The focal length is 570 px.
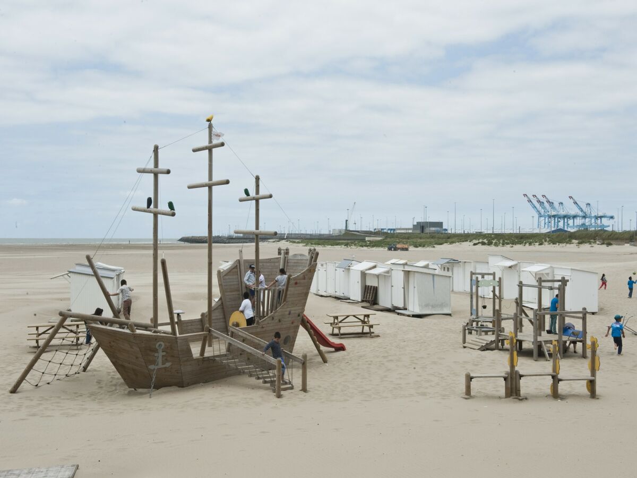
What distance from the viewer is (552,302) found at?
17.4 m

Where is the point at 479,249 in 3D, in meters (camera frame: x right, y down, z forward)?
(21.41, 1.45, 75.56)

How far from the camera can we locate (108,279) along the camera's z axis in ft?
71.8

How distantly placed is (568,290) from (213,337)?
15.8 m

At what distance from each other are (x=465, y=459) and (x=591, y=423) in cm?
309

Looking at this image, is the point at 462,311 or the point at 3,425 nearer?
the point at 3,425

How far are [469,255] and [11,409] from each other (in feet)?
190

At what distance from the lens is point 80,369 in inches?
577

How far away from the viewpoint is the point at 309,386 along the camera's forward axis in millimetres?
12984

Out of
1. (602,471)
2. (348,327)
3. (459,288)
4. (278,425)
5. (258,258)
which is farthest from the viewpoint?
(459,288)

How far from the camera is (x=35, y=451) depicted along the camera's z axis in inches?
331

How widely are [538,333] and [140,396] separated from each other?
11385 millimetres

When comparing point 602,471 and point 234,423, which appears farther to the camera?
point 234,423

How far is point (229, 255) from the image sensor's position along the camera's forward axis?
7188 centimetres

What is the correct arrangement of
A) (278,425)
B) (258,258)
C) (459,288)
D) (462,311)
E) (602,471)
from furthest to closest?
(459,288) > (462,311) > (258,258) > (278,425) > (602,471)

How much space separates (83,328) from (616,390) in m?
17.5

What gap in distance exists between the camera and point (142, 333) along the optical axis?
11.8 m

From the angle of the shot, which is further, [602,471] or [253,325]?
[253,325]

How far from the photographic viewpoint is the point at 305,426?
9594 millimetres

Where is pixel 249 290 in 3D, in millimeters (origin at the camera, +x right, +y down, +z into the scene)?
(-1959, 1464, 16078)

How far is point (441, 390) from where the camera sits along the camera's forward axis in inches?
485

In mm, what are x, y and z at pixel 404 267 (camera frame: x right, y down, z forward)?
(3763, 1246, 24953)

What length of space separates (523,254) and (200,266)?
35.8 metres
